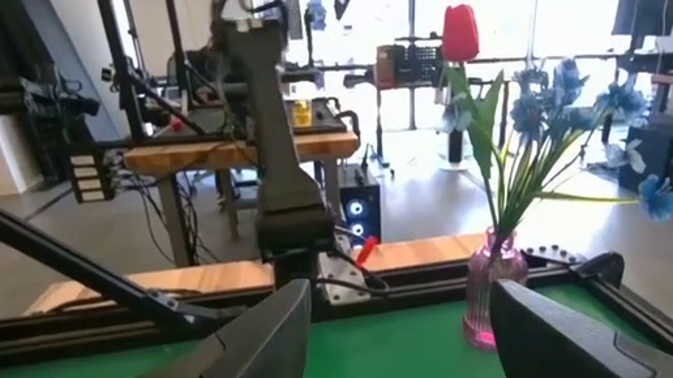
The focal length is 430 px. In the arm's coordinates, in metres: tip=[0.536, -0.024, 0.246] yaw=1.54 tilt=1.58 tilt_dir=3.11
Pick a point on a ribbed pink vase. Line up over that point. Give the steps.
Ribbed pink vase: at (505, 266)
Going straight down, the gripper lands: below the image
Error right in the image ≈ 0.120 m
Error up in the image ≈ 0.291 m
Image right, in the arm's axes = (cos(yaw), sin(yaw)) = (cos(1.54), sin(1.54)) = (0.031, 1.000)
Image up, in the arm's axes = (-sin(yaw), cos(yaw)) = (-1.000, 0.031)
Move = error right * image right + error up * image up = 0.120 * (0.031, 1.000) + 0.291 * (-1.000, 0.031) = (-0.287, 0.129) m
Target = tip + move = (0.536, -0.024) + (-0.287, 0.129) = (0.249, 0.105) m
Length of the move = sqrt((-0.287)^2 + 0.129^2) = 0.315 m
Lined up before the move (within 0.02 m)? 0.315 >= 0.02, so no
